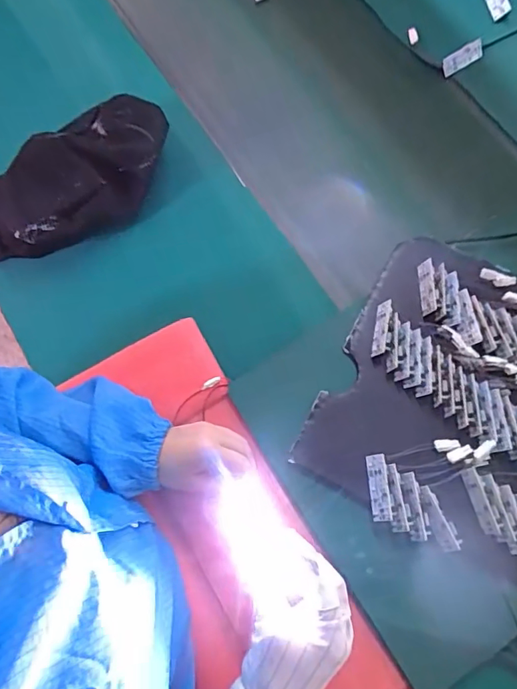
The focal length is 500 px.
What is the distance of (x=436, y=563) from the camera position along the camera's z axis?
1.623 feet

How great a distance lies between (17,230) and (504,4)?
780 mm

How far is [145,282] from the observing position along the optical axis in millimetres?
707

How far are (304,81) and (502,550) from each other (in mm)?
721

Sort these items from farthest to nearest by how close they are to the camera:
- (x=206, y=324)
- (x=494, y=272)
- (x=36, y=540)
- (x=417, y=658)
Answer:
(x=206, y=324) → (x=494, y=272) → (x=417, y=658) → (x=36, y=540)

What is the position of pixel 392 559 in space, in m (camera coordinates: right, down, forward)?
(0.132, 0.212, 0.491)

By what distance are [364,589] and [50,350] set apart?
0.575 meters

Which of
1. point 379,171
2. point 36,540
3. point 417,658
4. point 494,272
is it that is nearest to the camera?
point 36,540

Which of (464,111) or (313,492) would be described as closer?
(313,492)

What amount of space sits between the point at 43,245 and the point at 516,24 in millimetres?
763

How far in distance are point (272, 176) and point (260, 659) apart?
2.883 feet

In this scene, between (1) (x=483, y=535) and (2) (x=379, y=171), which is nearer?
(1) (x=483, y=535)

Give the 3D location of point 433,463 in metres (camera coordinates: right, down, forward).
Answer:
(0.181, 0.123, 0.521)

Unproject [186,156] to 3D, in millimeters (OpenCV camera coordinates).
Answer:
(-94, -245, 651)

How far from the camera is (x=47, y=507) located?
28.0 centimetres

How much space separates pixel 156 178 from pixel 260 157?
1.293 feet

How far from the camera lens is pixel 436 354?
553 mm

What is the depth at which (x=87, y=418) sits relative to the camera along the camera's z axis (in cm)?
46.7

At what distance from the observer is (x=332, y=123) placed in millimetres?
873

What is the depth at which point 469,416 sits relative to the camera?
1.735 ft

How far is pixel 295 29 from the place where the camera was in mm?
815

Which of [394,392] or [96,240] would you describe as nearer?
[394,392]

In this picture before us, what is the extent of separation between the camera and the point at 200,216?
0.663 meters
